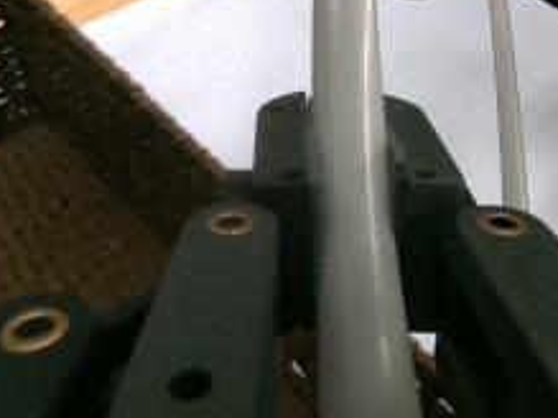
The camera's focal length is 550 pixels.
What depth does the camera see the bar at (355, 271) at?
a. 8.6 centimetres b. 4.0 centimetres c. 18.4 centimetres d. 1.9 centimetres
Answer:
a.
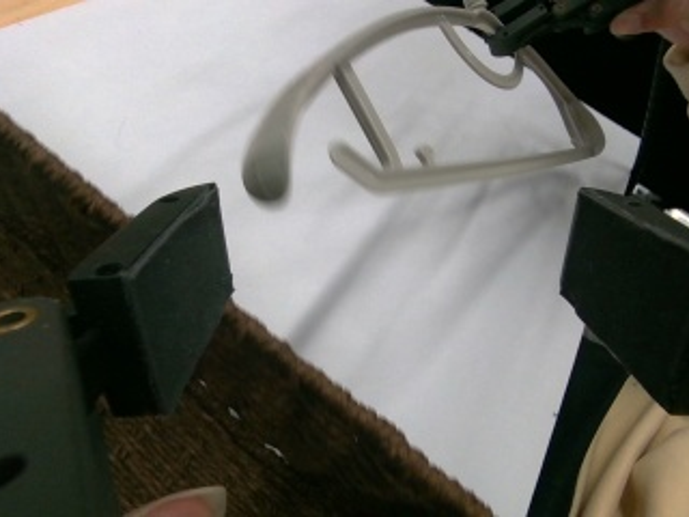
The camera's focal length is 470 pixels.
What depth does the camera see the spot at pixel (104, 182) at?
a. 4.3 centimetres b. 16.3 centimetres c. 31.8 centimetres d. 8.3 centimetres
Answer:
c.
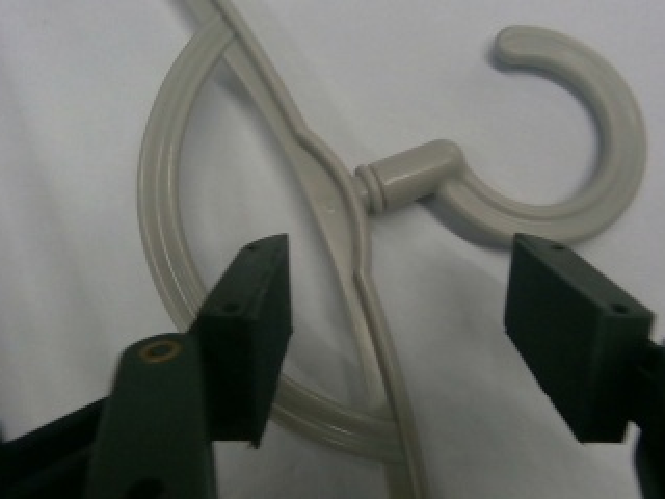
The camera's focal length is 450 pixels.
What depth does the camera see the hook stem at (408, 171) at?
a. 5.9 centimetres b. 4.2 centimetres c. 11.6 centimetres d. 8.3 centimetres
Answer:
c.
